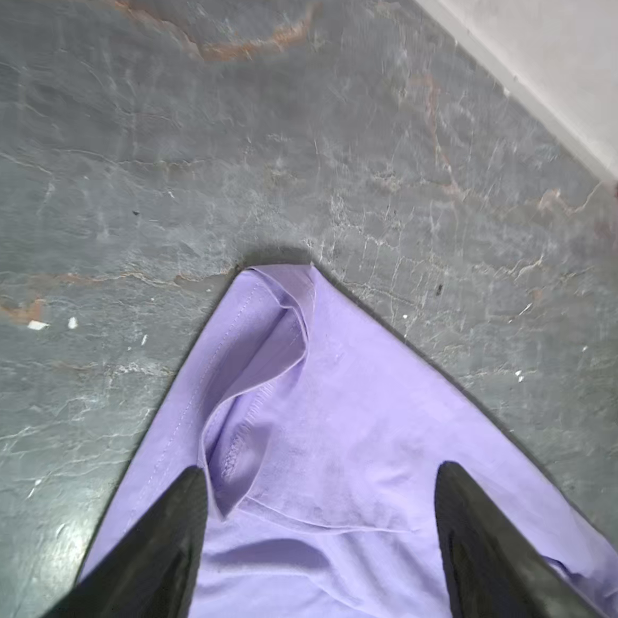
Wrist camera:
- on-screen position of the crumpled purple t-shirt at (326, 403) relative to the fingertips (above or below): above
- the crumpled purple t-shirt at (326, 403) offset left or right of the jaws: right 0.2 in
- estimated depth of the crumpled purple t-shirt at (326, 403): 9.6 in
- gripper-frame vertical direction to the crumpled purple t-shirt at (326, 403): down
